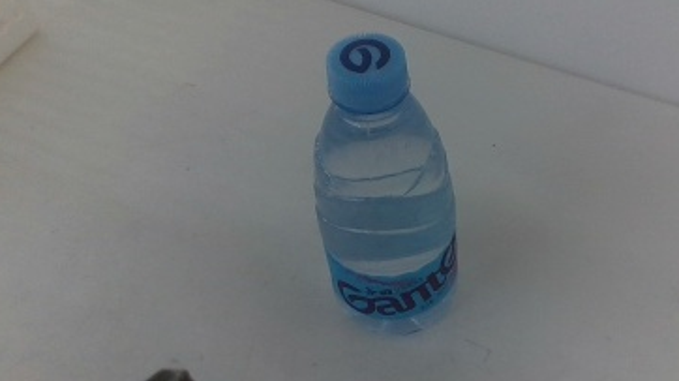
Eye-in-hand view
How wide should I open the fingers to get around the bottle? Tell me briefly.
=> About 5.9 cm, judging by the image.
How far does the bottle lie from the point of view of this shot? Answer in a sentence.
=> It's 35.7 cm away.
